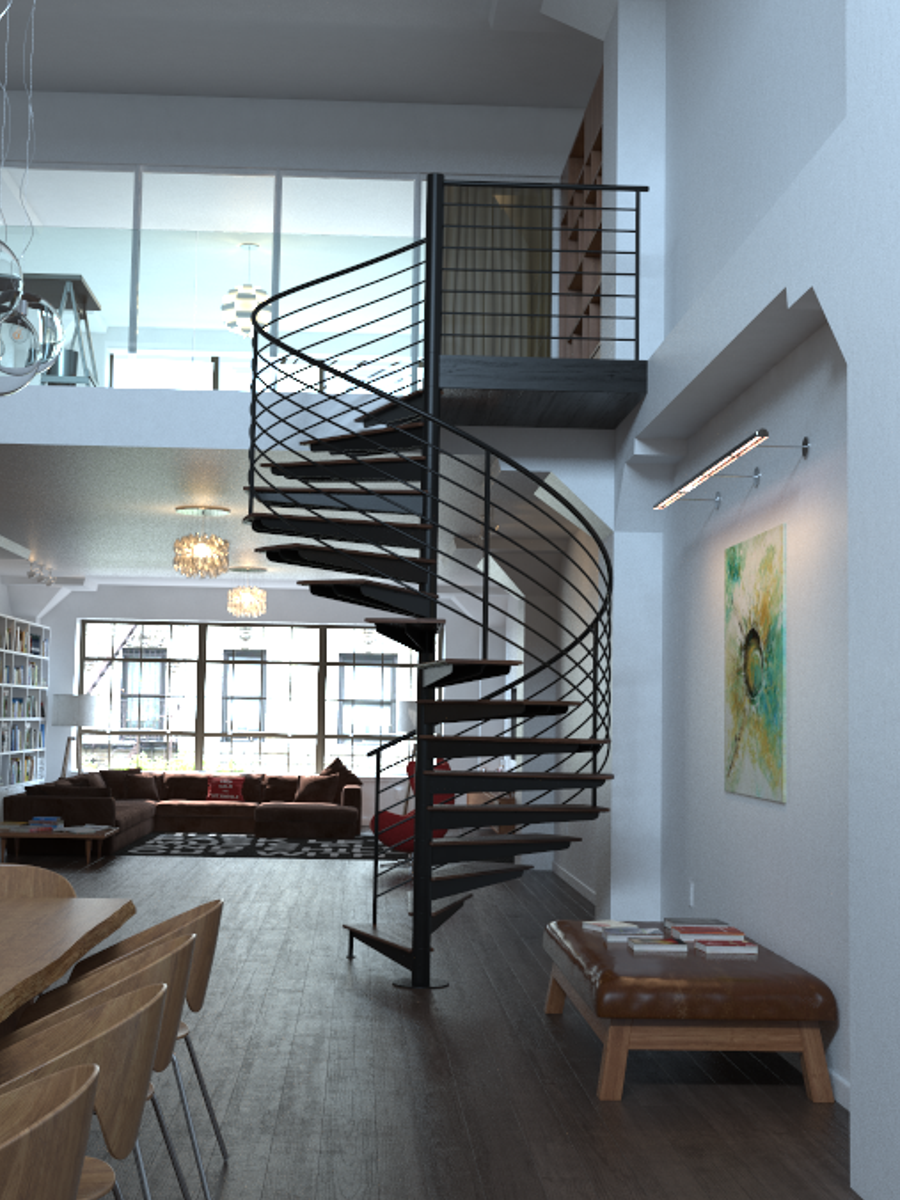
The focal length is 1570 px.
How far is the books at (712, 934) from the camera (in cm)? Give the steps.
Endpoints: (672, 935), (744, 935)
Real size ≈ 31.7 cm
Apparent size = 744 - 672 = 72 px
Depth = focal length · real size / apparent size = 1570 · 31.7 / 72 = 691.2 cm
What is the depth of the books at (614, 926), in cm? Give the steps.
Endpoints: (582, 926), (638, 925)
Real size ≈ 25.4 cm
Apparent size = √((638 - 582)² + (926 - 925)²) = 56 px
Depth = focal length · real size / apparent size = 1570 · 25.4 / 56 = 712.1 cm
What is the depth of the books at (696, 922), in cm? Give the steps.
Endpoints: (663, 922), (728, 923)
Real size ≈ 29.8 cm
Apparent size = √((728 - 663)² + (923 - 922)²) = 65 px
Depth = focal length · real size / apparent size = 1570 · 29.8 / 65 = 719.8 cm
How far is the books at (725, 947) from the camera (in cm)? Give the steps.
Endpoints: (694, 947), (758, 948)
Real size ≈ 26.5 cm
Apparent size = √((758 - 694)² + (948 - 947)²) = 64 px
Depth = focal length · real size / apparent size = 1570 · 26.5 / 64 = 650.1 cm
